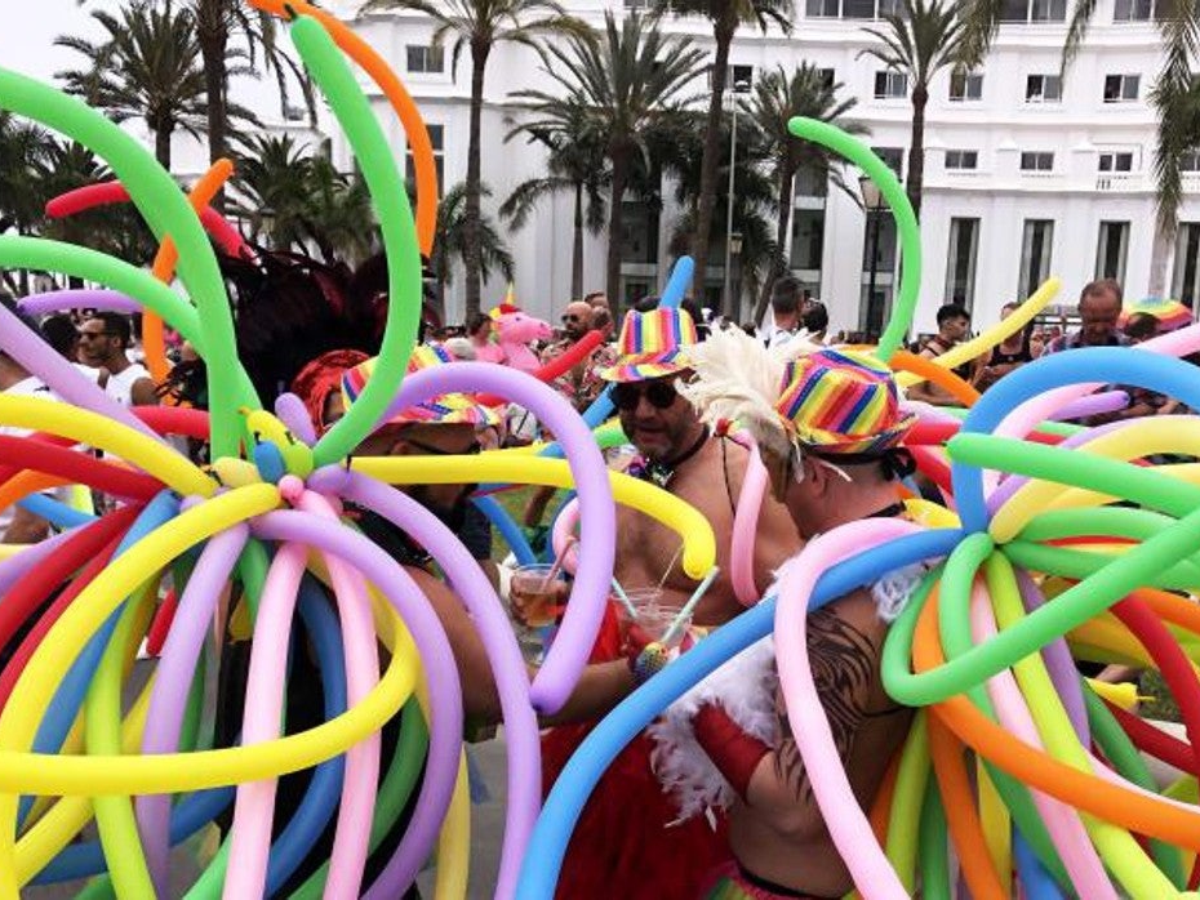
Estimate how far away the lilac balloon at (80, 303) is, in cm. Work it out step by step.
Endpoints: (17, 303), (140, 303)
Physical size ≈ 29.7 cm
Size in pixels = 140 - 17 = 123 px
Focal length ≈ 1100 px
Distance from the camera = focal length * physical size / size in pixels = 1100 * 29.7 / 123 = 265.6 cm
